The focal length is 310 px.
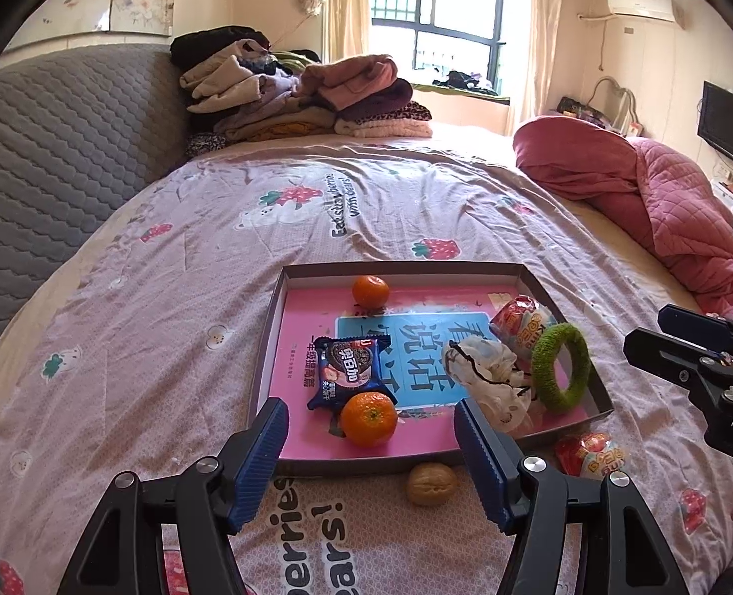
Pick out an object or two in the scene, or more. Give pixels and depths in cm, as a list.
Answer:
- shallow pink-floored box (409, 270): 35.7 cm

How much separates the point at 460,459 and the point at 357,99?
3.702ft

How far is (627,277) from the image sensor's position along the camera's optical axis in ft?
1.327

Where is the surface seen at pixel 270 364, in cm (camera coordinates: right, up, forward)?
(-8.8, -6.0, 26.8)

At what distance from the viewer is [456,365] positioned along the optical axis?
0.629 ft

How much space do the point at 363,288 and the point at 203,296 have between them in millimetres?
193

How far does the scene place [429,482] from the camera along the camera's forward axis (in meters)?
0.166

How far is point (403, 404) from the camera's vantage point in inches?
9.40

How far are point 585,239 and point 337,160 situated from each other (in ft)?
1.876

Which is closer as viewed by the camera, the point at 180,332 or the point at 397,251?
the point at 180,332

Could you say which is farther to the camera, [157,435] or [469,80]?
[469,80]

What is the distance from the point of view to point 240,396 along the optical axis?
0.789ft

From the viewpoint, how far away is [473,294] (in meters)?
0.352

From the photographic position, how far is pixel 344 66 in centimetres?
90.6

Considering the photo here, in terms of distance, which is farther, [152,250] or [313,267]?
[152,250]

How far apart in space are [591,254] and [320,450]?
0.532 m

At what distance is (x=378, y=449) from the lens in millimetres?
208

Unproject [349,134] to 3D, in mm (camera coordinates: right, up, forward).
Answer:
(-65, 614, 1043)
